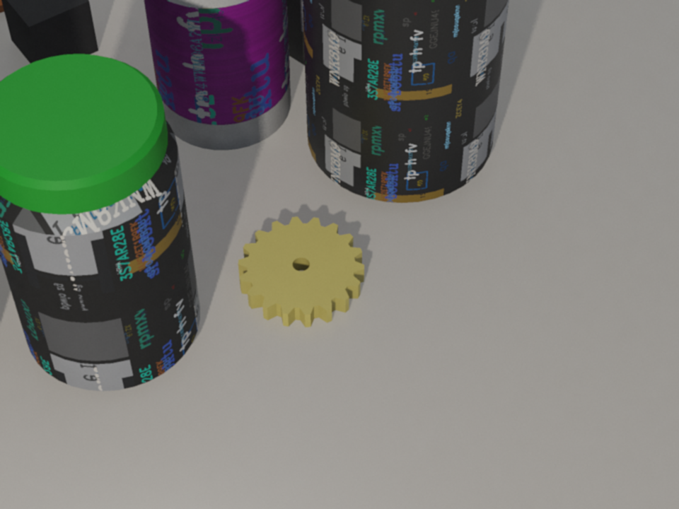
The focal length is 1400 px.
- How far is the jar at (95, 223) from where the picture was taken?
- 43.1 centimetres.
- How far away from the viewer does the block at (50, 27) sit?
- 59.3 centimetres.
- How much distance separates the camera from the point at (291, 72)?
- 60.8 centimetres.
- What's the as-the-crow-flies distance from the point at (470, 174) to the point at (291, 72)?
- 10.2 centimetres.
- For this image, determine the depth of the gear at (308, 287).
- 52.4 centimetres.
- Tell me: the point at (127, 335) or the point at (55, 22), which is nearer the camera?
- The point at (127, 335).
- How much distance separates the camera from the point at (470, 174)?
- 55.6 centimetres.
